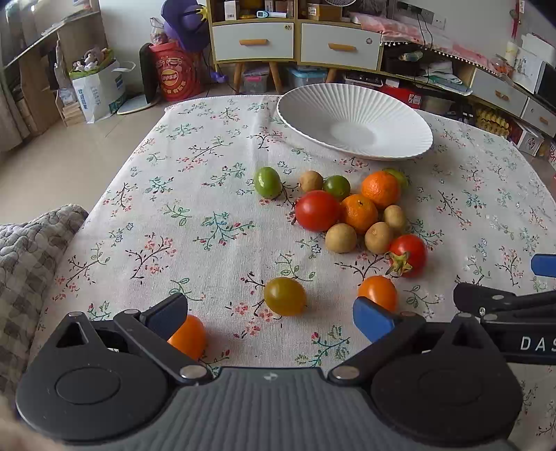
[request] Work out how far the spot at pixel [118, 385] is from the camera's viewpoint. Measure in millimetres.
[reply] I'd estimate 48 millimetres.
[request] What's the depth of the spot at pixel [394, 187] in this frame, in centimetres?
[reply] The spot at pixel [394, 187] sits about 22.0 centimetres away.
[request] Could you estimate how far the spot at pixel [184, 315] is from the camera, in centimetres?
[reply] It's roughly 13.3 centimetres from the lens.
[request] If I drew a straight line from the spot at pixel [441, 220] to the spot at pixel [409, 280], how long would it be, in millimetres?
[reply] I get 93 millimetres.
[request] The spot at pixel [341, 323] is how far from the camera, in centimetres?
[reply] I'd say 18.1 centimetres.
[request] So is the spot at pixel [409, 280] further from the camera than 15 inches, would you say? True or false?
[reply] False.
